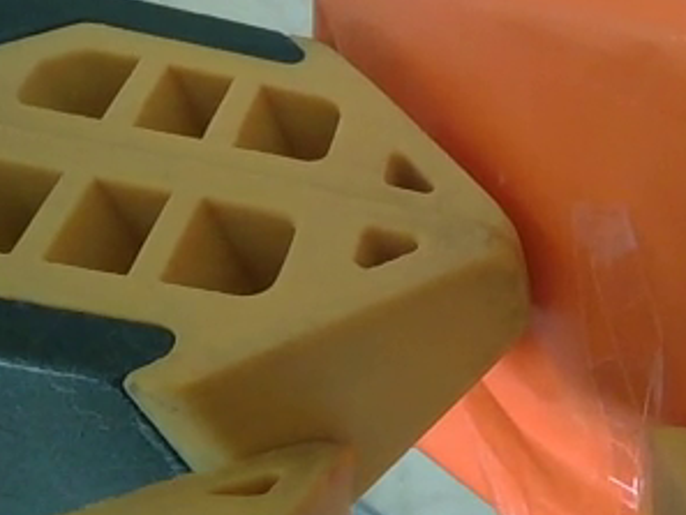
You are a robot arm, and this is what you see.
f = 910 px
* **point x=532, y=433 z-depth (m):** 0.109
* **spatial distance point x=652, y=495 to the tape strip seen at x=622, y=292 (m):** 0.020
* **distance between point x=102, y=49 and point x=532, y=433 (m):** 0.067
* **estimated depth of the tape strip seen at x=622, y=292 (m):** 0.091
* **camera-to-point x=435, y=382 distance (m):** 0.097
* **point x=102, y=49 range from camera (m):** 0.107
